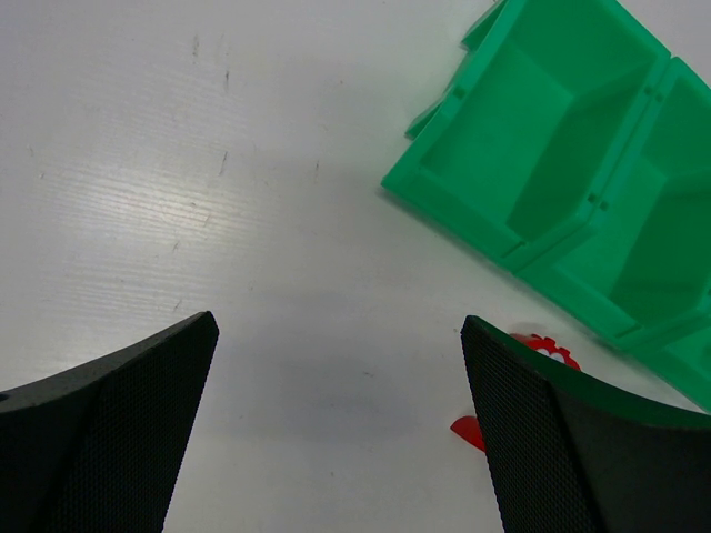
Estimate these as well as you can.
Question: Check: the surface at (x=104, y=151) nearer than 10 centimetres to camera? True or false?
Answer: False.

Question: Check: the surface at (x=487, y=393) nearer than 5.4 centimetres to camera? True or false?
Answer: False.

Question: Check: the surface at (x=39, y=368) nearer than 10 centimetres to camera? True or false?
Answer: False.

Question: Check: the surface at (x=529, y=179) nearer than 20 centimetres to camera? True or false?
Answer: False.

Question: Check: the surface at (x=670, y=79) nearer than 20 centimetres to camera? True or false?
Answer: False.

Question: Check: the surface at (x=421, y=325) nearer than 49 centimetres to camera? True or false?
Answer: True.

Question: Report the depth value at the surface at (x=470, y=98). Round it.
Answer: About 34 centimetres from the camera.

